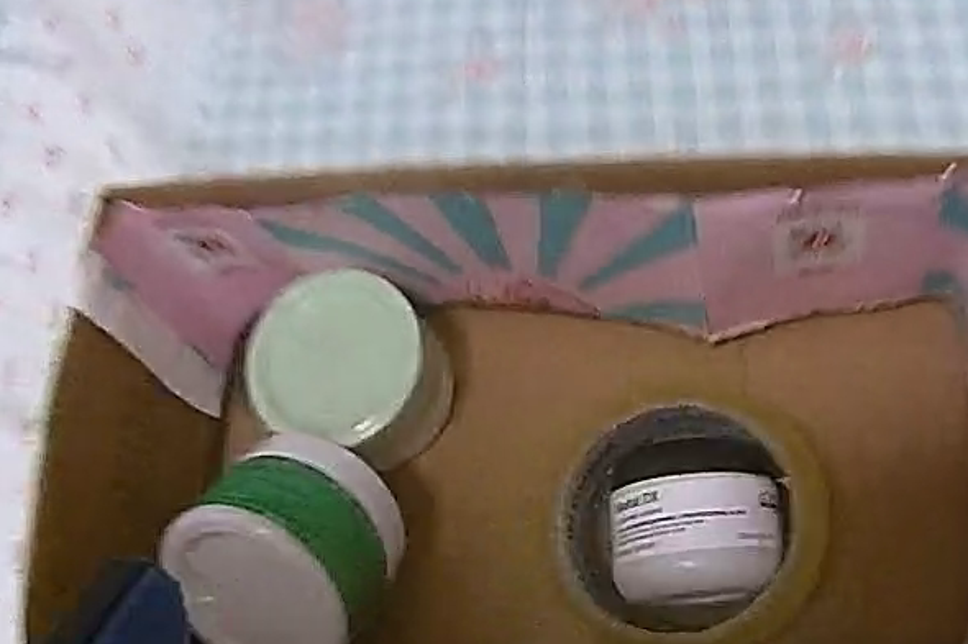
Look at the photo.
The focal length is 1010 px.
(1) Is the pale green jar at (340,359) less than 0.13 m wide from edge to edge?
Solution: Yep.
(2) Keeping the camera still, which direction would the green-banded jar at (274,585) have to move to be centred left-to-right in the image? Answer left or right.
Solution: Right.
(3) Assuming the pale green jar at (340,359) stays put, should the green-banded jar at (274,585) be carried down or up in the picture to reach it?
Solution: Up.
(4) left or right: which way does the tape roll at (804,538) go to reach the pale green jar at (340,359)?
Solution: Left.
(5) To reach the tape roll at (804,538), which vertical direction in the picture must the pale green jar at (340,359) travel?
Solution: Down.
